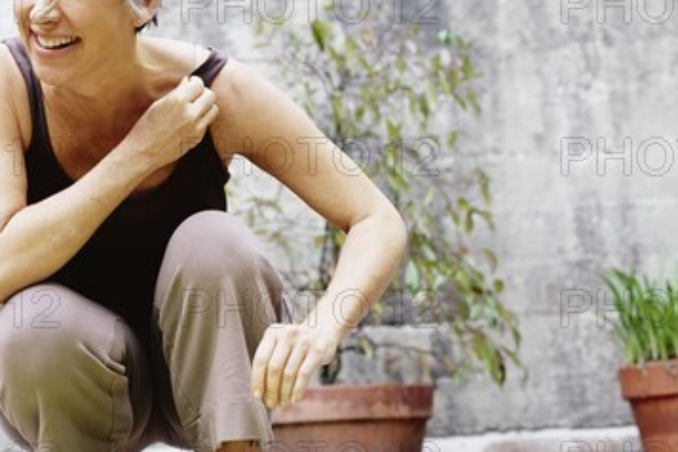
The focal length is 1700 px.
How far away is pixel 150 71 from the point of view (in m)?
2.21

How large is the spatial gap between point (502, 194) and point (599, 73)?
456mm

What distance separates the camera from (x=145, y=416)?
2.21m

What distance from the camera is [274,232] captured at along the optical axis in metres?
4.63

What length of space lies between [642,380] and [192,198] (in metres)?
2.37

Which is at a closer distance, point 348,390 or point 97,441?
point 97,441

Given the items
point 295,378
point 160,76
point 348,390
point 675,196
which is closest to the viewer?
point 295,378

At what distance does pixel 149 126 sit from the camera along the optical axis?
80.6 inches

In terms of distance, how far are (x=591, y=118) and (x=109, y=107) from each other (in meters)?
2.92

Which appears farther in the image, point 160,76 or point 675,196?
point 675,196

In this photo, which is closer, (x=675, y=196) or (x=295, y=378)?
(x=295, y=378)

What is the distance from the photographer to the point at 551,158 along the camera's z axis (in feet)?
16.1

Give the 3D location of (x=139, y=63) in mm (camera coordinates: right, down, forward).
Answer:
(-255, -208, 2184)

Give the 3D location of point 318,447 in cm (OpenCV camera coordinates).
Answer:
(-5, 53, 413)

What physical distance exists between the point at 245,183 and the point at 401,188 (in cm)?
59

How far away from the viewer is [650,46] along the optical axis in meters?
4.95

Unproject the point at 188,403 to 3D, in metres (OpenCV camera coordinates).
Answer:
(-0.18, 0.22, 2.08)

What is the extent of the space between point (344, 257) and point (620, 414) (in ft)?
9.50

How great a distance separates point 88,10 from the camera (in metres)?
2.03

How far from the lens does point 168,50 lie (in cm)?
223

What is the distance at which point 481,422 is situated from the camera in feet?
15.9

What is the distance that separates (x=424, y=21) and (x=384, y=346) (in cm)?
95

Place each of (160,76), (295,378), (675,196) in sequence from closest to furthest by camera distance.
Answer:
(295,378) < (160,76) < (675,196)
